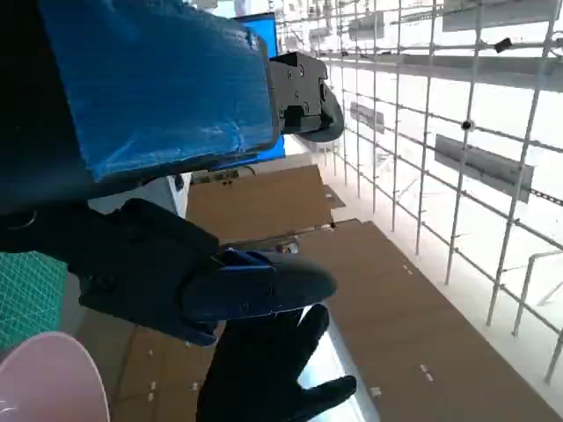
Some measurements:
Estimate depth: pixel 51,319. Tell me briefly.
Depth: 461 millimeters.
Let me check the distance from pixel 51,319 to pixel 28,254. Tell me briefly.
Straight line: 95 millimeters.
I'm checking: pixel 28,254 further than 700 millimeters from the camera? Yes or no?
no
